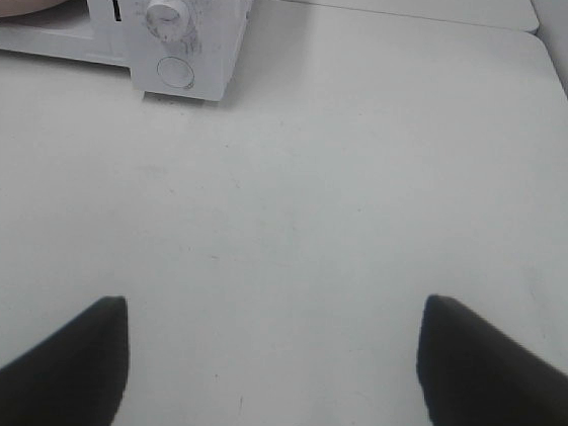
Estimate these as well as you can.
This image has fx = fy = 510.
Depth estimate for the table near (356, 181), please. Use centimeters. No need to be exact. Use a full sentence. The range from the camera to the table near (356, 181) is 48 centimeters.
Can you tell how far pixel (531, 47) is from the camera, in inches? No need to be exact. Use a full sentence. The depth of pixel (531, 47) is 26 inches.
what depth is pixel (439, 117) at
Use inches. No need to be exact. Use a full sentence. Measured from the camera, pixel (439, 117) is 22 inches away.
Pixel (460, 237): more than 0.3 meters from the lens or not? Yes
